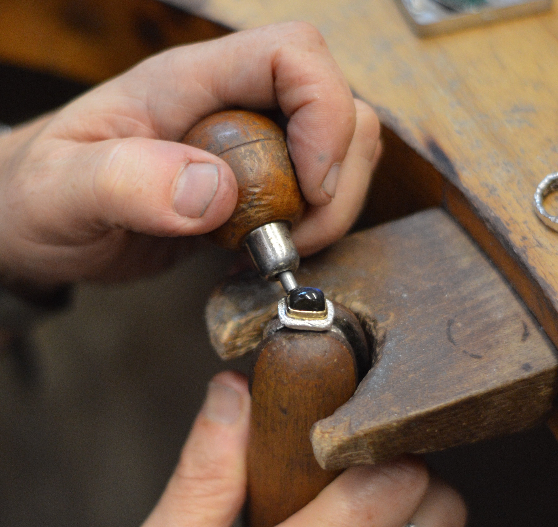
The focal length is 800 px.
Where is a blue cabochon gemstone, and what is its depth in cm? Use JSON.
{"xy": [306, 299], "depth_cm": 23.5}
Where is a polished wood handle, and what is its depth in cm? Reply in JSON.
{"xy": [251, 171], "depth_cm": 24.2}
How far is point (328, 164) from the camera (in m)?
0.26
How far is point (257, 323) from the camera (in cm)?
26.0
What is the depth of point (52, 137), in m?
0.29
